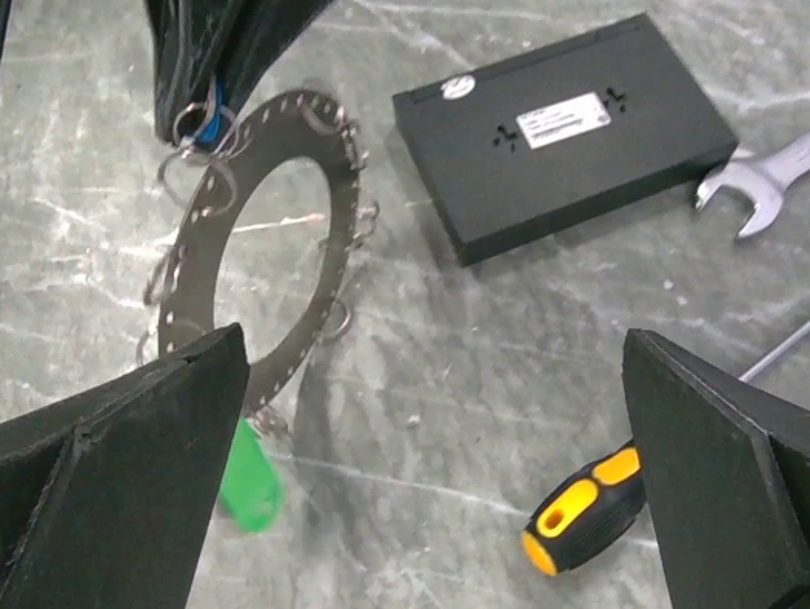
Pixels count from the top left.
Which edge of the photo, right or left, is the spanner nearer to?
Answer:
right
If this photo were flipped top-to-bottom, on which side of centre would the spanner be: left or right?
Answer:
right
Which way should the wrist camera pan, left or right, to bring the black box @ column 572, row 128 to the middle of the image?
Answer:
right
